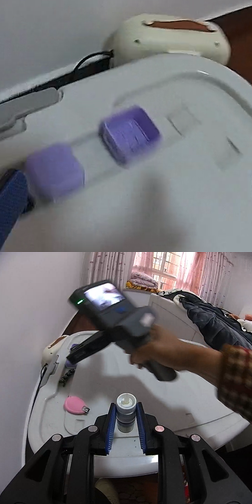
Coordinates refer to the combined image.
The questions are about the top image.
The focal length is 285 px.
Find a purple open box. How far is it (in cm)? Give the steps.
Pixel: (131, 136)
Endpoints: (106, 148), (151, 120)
Size in pixels = √((151 − 106)² + (148 − 120)²) = 53 px
True size ≈ 3.6 cm
Depth = focal length × true size / size in pixels = 285 × 3.6 / 53 = 19.4 cm
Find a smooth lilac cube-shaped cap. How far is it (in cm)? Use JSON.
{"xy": [55, 172], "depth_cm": 15.9}
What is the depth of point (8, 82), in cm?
50.4
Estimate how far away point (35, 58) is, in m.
0.51
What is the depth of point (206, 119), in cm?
23.0
